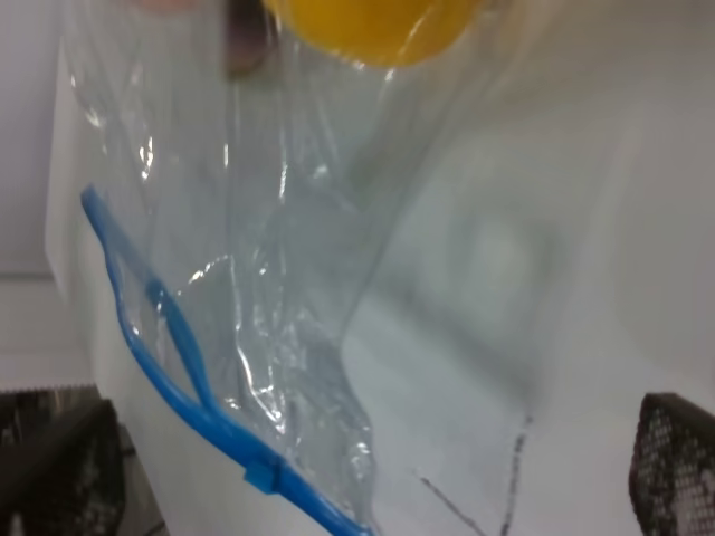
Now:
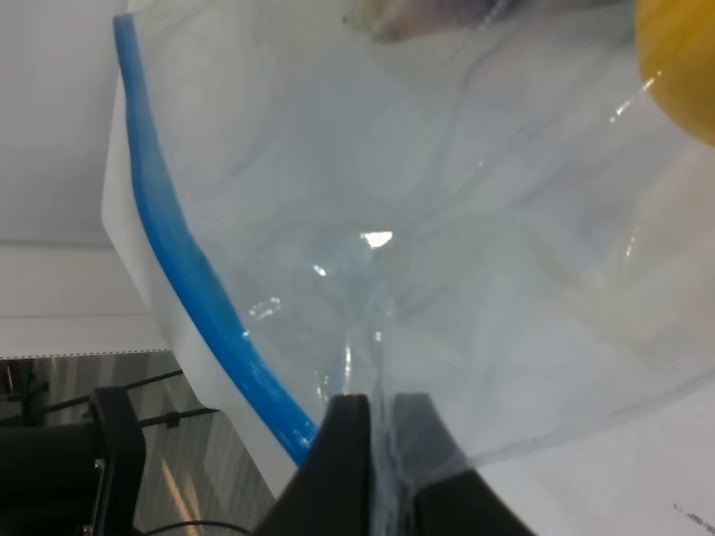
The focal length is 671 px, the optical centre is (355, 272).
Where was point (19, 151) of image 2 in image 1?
out of view
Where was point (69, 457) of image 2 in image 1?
on the gripper
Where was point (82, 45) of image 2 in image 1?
[16, 83]
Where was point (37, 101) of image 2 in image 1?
out of view
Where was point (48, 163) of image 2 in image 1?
out of view
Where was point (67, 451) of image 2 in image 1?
on the gripper
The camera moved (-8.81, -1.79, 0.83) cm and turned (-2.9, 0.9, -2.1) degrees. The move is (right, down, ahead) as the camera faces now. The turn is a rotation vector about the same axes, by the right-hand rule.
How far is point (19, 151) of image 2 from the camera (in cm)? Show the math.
Same point in image 1: out of view, so can't triangulate
Depth ~ 77.6 cm
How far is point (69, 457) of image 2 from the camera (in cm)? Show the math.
Same point in image 1: it moves with the camera, so can't triangulate
Depth ~ 10.6 cm
